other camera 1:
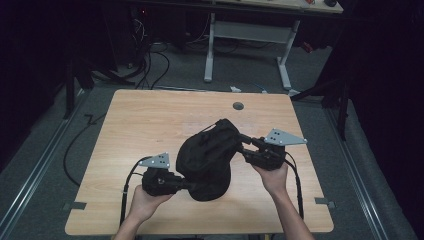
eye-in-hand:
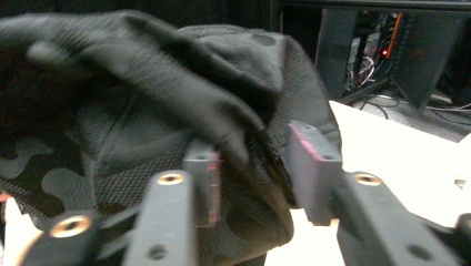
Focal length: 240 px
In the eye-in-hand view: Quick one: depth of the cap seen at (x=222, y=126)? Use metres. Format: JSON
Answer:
{"value_m": 0.091}
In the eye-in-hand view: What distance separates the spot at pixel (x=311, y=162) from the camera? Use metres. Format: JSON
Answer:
{"value_m": 0.081}
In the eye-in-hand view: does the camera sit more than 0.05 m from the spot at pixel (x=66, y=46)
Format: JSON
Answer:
{"value": true}
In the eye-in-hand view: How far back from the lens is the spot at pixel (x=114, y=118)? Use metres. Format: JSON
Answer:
{"value_m": 0.100}
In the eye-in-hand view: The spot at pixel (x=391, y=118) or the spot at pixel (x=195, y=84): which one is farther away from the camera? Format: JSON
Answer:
{"value": "spot at pixel (x=391, y=118)"}
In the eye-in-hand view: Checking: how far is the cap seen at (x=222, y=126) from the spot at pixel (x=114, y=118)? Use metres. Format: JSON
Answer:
{"value_m": 0.047}
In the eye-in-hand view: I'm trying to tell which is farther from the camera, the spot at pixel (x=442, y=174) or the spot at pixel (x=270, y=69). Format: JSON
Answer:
{"value": "spot at pixel (x=442, y=174)"}
